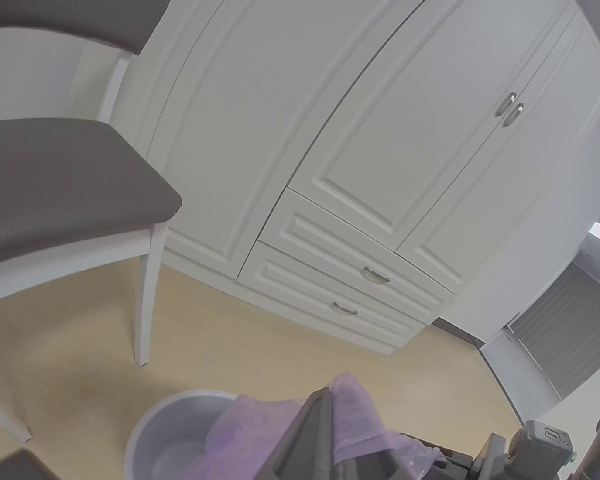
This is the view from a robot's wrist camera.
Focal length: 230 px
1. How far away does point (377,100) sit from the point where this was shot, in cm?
Approximately 51.8 centimeters.
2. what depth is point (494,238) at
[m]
The depth is 0.662 meters.
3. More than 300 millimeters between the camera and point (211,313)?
Yes.
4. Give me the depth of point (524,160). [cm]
53.0 centimeters.
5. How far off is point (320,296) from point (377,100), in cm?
Looks like 63.2 centimeters.
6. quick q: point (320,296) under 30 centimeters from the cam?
No.
